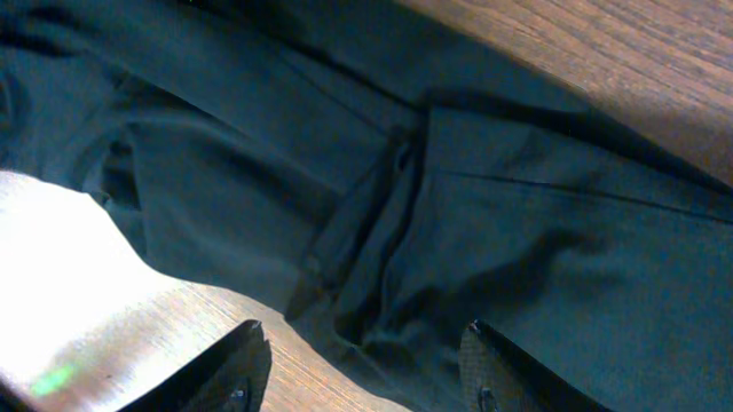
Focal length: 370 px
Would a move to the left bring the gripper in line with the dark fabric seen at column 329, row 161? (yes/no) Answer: Yes.
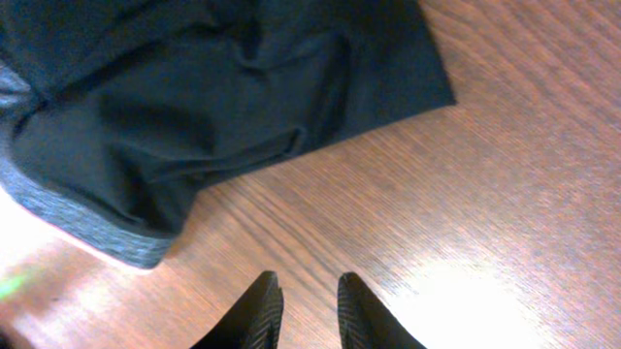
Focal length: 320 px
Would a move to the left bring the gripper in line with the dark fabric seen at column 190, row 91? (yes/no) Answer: Yes.
